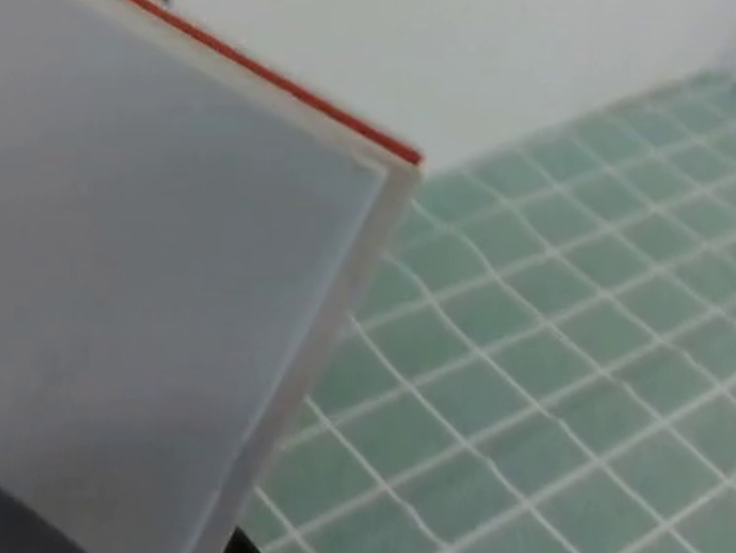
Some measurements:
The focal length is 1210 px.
the grey-and-white brochure at (44,251) depth from viewpoint (centimetres): 24.6
lens-to-spot at (223,321) distance (centimetres): 23.2
camera-to-spot at (474,295) distance (centimetres): 66.7
the spot at (442,498) depth estimate (centimetres): 54.3
